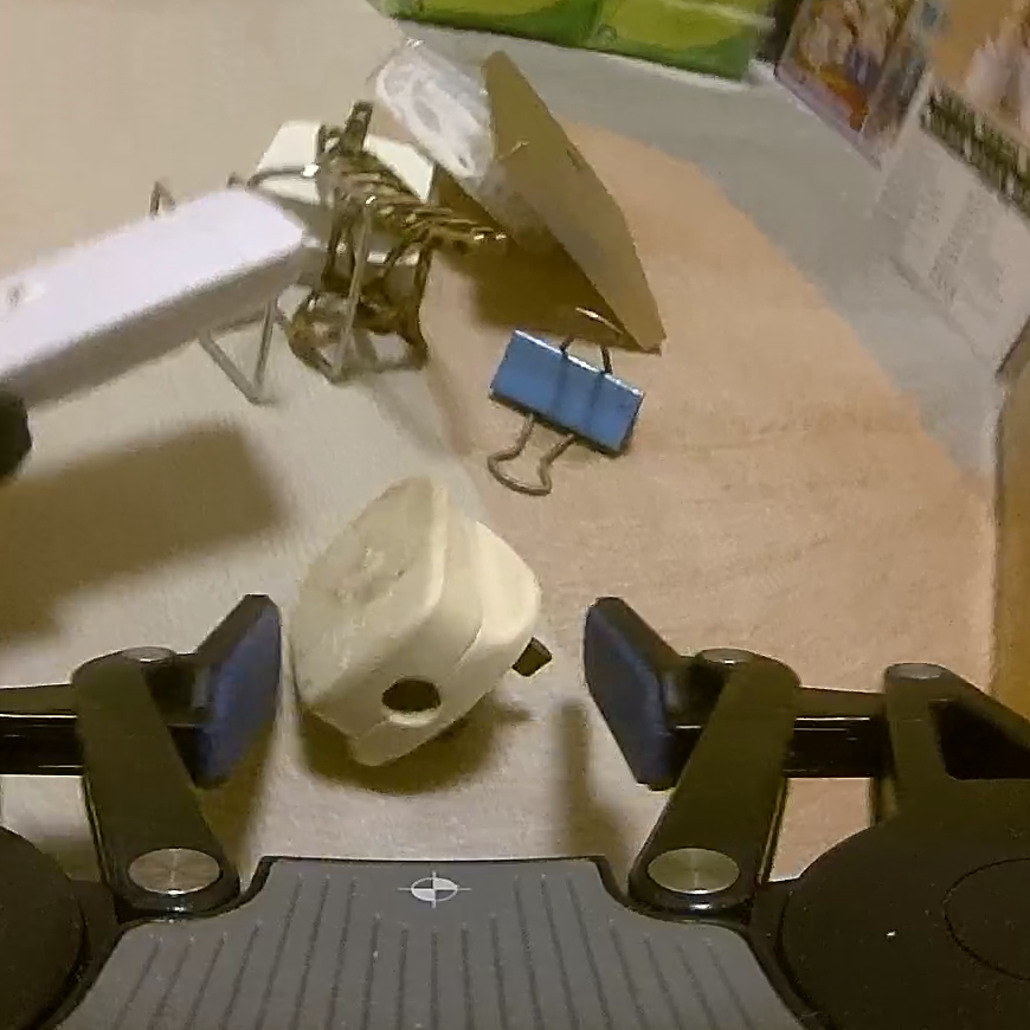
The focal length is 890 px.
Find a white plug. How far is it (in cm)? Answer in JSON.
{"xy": [418, 628], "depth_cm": 12.4}
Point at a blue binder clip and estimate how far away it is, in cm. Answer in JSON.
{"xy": [566, 397], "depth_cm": 23.7}
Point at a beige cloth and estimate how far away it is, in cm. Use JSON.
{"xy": [21, 83], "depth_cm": 34.1}
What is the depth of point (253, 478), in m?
0.206
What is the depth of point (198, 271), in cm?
14.8
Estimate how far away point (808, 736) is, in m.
0.084
